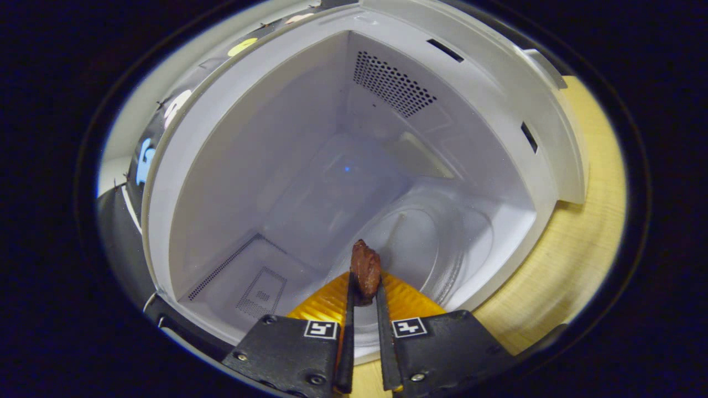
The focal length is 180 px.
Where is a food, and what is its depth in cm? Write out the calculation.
Pixel: (364, 271)
Endpoints: (352, 273), (382, 270)
Size in the image = √((382 − 352)² + (273 − 270)²) = 30 px
Real size ≈ 2.2 cm
Distance = focal length × real size ÷ size in the image = 180 × 2.2 ÷ 30 = 13.2 cm
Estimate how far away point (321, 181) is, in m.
0.311
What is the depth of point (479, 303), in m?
0.097
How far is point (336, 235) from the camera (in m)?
0.330
